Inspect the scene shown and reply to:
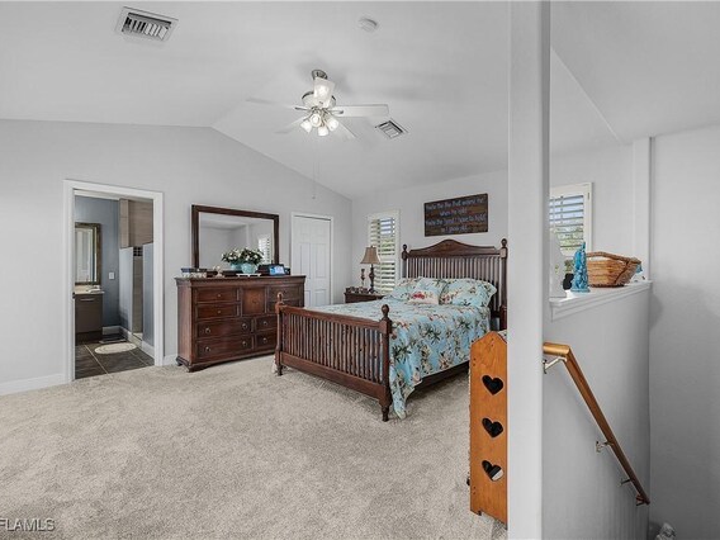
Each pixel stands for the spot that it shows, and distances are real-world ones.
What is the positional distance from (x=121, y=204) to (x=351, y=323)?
4.96 m

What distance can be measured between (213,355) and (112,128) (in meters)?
2.85

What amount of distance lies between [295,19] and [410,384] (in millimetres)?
2923

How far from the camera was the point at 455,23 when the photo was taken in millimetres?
2419

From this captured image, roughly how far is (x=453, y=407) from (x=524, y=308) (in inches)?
86.7

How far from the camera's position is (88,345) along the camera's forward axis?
229 inches

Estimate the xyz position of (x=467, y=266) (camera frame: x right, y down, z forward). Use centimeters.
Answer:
(147, -4, 493)

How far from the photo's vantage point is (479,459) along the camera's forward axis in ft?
6.06

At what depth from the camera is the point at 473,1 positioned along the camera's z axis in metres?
2.20

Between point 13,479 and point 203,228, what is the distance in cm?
328

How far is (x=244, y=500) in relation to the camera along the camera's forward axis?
1.98m

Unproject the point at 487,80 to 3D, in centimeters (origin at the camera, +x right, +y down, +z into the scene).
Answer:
(106, -157, 299)

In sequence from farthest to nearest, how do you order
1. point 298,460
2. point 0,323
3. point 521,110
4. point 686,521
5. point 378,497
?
point 0,323, point 686,521, point 298,460, point 378,497, point 521,110

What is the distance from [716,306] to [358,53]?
11.5ft

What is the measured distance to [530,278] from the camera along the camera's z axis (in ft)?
4.04

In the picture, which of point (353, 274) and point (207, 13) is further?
point (353, 274)

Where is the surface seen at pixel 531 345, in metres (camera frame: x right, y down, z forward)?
(0.59, 0.26, 1.24)

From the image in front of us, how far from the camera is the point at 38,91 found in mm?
3231

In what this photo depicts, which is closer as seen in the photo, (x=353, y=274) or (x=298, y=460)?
(x=298, y=460)

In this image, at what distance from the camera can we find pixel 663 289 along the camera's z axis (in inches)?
121

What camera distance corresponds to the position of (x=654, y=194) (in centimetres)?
315

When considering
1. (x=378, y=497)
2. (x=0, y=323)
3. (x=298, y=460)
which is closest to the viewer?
(x=378, y=497)

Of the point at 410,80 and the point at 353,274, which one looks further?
the point at 353,274
